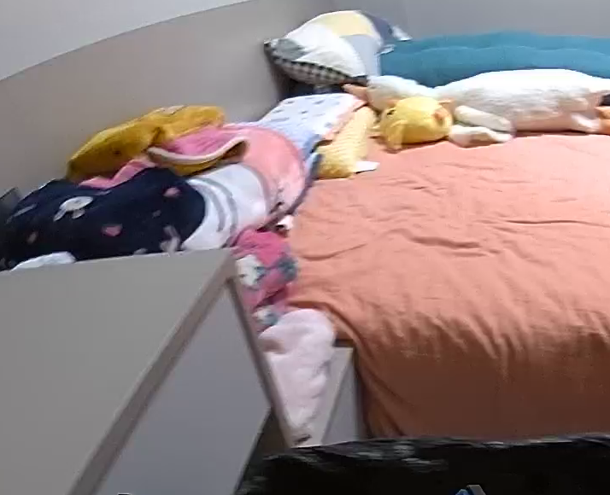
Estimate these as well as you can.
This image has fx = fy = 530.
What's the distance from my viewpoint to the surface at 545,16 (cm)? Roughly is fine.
Roughly 245cm from the viewpoint.
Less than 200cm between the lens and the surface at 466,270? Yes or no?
Yes
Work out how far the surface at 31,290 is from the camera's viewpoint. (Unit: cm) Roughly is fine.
Roughly 48cm from the viewpoint.
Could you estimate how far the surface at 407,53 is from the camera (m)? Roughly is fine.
The surface at 407,53 sits about 1.85m away.
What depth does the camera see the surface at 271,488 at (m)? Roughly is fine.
About 0.30m.
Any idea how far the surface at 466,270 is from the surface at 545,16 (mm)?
2304mm or so.
